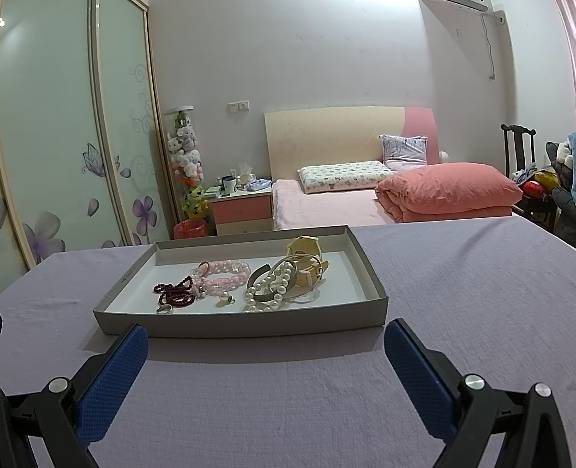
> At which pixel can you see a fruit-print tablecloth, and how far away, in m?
Can't see any fruit-print tablecloth.
> Locate a lilac tablecloth and estimate the distance from the camera (m).
<267, 427>, 0.18 meters
> Depth of the spot at pixel <142, 98> from the viewer (m)?
1.82
> Where in the image can you see the shallow grey tray?
<240, 325>
> Which one is closer up, the spot at pixel <433, 187> or the spot at pixel <418, 246>?
spot at pixel <418, 246>
